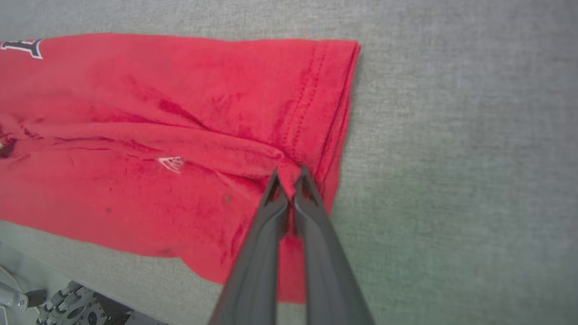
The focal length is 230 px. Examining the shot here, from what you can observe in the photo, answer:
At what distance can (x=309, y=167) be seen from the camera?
106 mm

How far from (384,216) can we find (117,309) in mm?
496

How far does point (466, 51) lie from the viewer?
0.312 feet

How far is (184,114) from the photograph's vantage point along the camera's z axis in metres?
0.128

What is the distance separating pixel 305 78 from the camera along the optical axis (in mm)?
107

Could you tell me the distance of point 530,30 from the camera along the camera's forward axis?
8.9 cm

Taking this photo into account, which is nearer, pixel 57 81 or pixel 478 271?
pixel 478 271

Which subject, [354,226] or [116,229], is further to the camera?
[116,229]

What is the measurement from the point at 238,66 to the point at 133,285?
15.7 cm

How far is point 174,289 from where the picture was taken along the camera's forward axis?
5.40 inches

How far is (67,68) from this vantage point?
6.04 inches

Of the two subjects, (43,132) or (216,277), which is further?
(43,132)

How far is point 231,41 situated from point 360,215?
0.116m

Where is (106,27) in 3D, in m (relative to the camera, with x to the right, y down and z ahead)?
(-0.136, -0.101, 0.160)

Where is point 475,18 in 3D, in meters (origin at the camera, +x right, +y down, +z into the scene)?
(0.083, -0.064, 0.095)

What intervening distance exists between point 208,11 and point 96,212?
153mm

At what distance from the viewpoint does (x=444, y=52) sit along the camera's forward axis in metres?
0.097

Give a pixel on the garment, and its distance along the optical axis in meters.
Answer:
[178, 111], 0.129 meters
